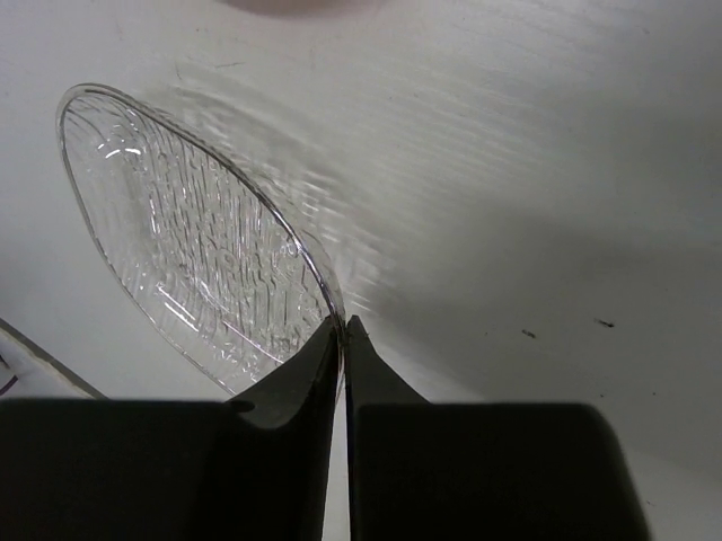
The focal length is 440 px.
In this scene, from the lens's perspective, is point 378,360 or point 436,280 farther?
point 436,280

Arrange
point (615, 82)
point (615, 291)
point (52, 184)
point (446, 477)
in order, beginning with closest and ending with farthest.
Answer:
point (446, 477) → point (615, 82) → point (615, 291) → point (52, 184)

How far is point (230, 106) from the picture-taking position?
0.148 meters

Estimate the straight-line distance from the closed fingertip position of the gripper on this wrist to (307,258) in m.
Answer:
0.029

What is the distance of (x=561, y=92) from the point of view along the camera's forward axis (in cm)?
9.7

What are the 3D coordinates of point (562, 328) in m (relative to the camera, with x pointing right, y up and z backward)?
(0.058, -0.015, -0.127)

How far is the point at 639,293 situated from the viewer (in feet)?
0.363

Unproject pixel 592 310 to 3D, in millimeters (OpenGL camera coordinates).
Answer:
(63, -9, -119)

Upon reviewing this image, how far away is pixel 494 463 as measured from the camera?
0.031m

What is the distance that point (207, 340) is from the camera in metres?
0.232

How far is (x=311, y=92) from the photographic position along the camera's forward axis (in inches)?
5.09

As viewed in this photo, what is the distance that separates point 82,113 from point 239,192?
0.091 m

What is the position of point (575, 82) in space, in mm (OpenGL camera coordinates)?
(46, 42, -94)

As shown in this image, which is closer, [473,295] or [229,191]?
[473,295]

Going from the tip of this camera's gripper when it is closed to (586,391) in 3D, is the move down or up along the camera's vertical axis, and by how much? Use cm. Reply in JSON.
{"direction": "down", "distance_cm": 1.8}

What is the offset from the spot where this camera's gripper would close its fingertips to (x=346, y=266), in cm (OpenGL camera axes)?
(0.1, 2.0, -1.0)

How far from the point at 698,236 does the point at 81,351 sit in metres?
0.435

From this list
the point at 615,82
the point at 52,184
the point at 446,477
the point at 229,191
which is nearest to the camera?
the point at 446,477

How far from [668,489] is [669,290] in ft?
0.242

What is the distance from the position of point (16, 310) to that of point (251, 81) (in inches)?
16.65

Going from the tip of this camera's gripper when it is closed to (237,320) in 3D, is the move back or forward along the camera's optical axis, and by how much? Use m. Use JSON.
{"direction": "forward", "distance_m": 0.055}

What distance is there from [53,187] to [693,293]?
0.294m

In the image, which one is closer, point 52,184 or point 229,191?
point 229,191

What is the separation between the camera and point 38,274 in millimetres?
335

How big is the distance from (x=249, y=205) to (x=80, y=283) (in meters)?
0.206

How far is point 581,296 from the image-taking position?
11.9 centimetres

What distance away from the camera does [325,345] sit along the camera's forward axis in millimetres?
114
